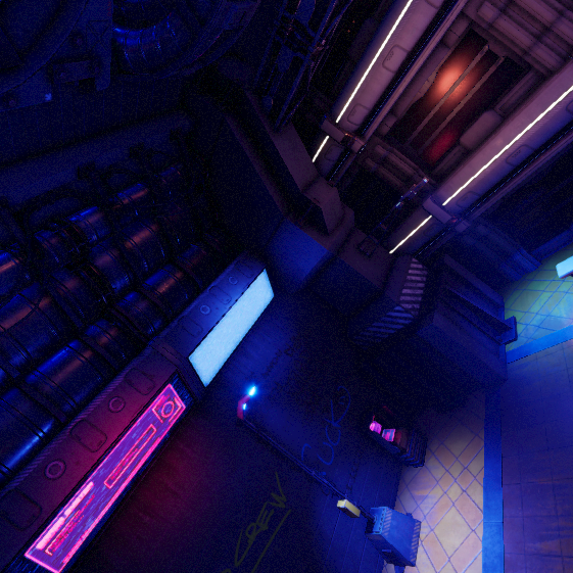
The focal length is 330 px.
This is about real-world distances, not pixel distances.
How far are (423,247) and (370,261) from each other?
3060 mm

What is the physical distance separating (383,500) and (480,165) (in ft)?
35.6

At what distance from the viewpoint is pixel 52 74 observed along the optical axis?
176 inches

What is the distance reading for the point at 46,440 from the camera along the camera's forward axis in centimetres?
708

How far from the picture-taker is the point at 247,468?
9.00 m

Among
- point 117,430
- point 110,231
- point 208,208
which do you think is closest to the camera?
point 117,430

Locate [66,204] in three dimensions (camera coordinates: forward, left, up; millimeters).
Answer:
(7477, 5157, 1918)

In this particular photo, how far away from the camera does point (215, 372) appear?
992 centimetres

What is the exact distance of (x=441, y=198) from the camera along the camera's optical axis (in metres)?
11.5

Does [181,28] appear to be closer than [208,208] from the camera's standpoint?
Yes

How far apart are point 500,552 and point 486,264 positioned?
9.78 m

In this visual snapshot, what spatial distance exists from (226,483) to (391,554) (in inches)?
186

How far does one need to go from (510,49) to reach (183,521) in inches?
598

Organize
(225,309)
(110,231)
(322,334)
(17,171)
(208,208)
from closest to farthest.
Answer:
(17,171) → (110,231) → (225,309) → (208,208) → (322,334)

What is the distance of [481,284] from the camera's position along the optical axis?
41.0 ft

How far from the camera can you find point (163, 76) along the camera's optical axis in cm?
541

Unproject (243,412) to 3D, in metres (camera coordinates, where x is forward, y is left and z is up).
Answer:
(8.16, 1.09, -3.14)

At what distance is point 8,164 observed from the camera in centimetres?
615

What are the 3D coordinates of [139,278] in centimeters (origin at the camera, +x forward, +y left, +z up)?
(879, 403, 23)

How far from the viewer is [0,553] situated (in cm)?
546

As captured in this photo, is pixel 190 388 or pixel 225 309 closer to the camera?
pixel 190 388

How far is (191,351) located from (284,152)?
6.62m

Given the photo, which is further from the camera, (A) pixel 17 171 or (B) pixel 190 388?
(B) pixel 190 388
